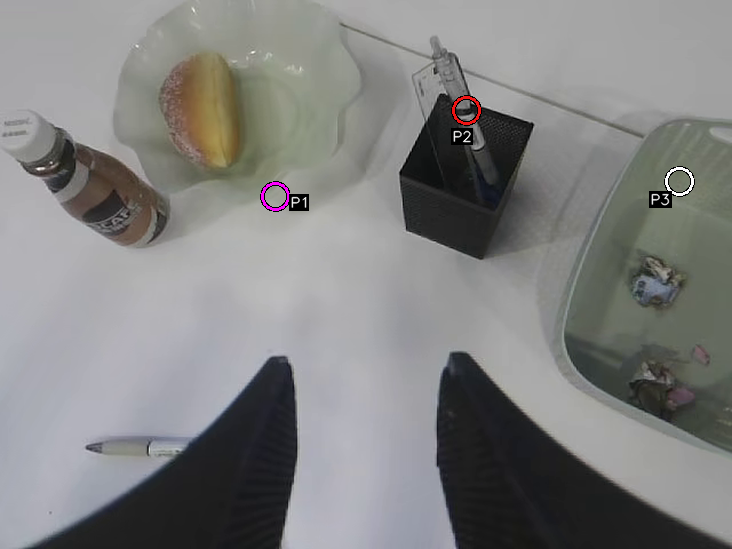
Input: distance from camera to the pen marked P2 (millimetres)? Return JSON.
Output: {"value_mm": 395}
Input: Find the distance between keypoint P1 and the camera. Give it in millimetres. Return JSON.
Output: {"value_mm": 515}
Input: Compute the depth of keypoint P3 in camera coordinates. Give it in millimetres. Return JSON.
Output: {"value_mm": 447}
